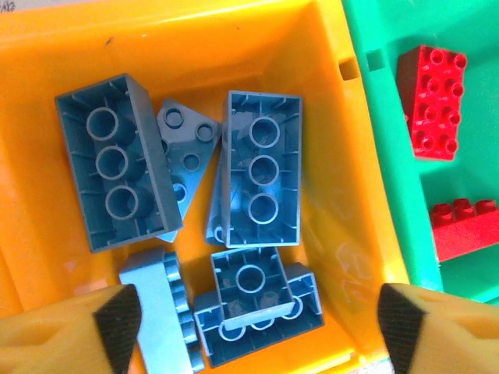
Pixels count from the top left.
distance from fingertips to the green bin at (383, 156) ... 6.5 cm.
distance from fingertips to the blue bricks at (261, 167) ... 5.6 cm.
distance from fingertips to the orange-yellow bin at (234, 47) ... 9.5 cm.
